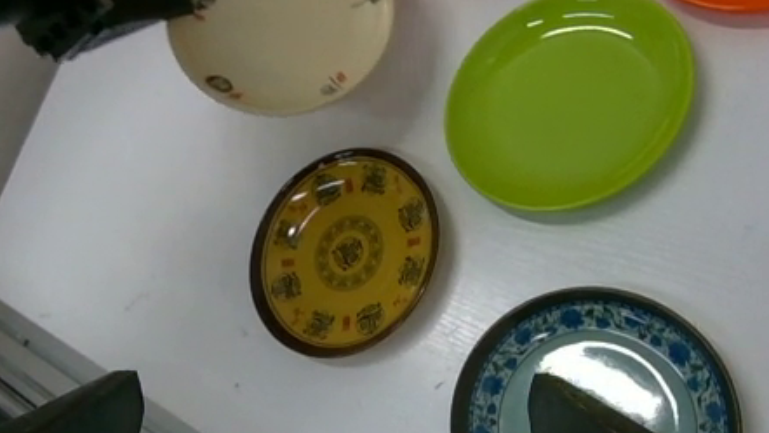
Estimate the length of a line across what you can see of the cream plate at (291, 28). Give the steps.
Real size ~ 13.4 cm
Edges: (195, 13), (392, 13)
Apparent size = 392 - 195 = 197 px
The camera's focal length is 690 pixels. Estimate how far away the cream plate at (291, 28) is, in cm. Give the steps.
Distance from the camera = focal length * real size / apparent size = 690 * 13.4 / 197 = 46.9 cm
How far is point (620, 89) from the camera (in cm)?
40.8
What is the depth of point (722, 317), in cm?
35.5
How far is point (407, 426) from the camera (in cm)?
42.9
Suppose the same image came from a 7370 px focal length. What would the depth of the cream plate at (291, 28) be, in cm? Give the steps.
Distance from the camera = focal length * real size / apparent size = 7370 * 13.4 / 197 = 501.3 cm
